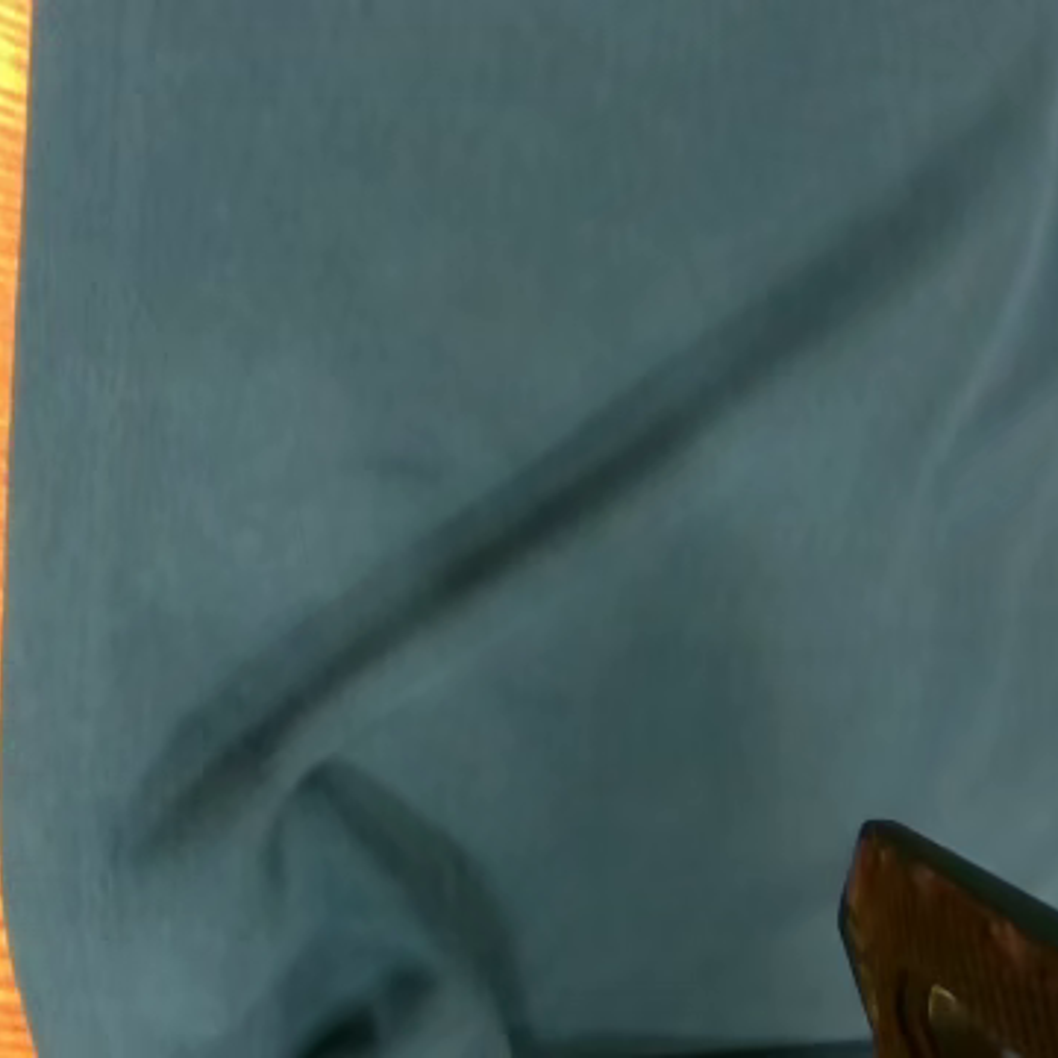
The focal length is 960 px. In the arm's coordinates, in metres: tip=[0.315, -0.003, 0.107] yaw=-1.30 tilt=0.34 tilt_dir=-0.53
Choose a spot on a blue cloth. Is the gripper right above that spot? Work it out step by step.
Blue cloth: pixel (674, 424)
Where the gripper would land: (250, 567)
Offset right in the image ≈ 0.101 m
Offset up in the image ≈ 0.030 m
Image right, in the arm's axes = (cos(yaw), sin(yaw)) = (cos(-1.30), sin(-1.30)) = (0.267, -0.964)
Image up, in the arm's axes = (-sin(yaw), cos(yaw)) = (0.964, 0.267)
Move = offset right × image right + offset up × image up = 0.101 × (0.267, -0.964) + 0.030 × (0.964, 0.267) = (0.056, -0.089) m
Goal = tip + move = (0.315, -0.003) + (0.056, -0.089) = (0.371, -0.092) m
Distance to move = √(0.056² + (-0.089)²) = 0.105 m
Lined up (within 0.02 m)? 0.105 ≥ 0.02, so no
